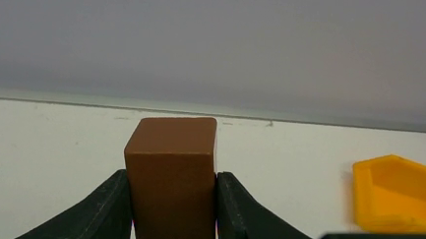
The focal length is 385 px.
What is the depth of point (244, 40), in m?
0.611
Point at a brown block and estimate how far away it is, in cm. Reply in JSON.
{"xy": [171, 176], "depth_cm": 12.7}
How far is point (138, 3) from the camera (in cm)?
53.8
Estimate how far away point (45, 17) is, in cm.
54.2
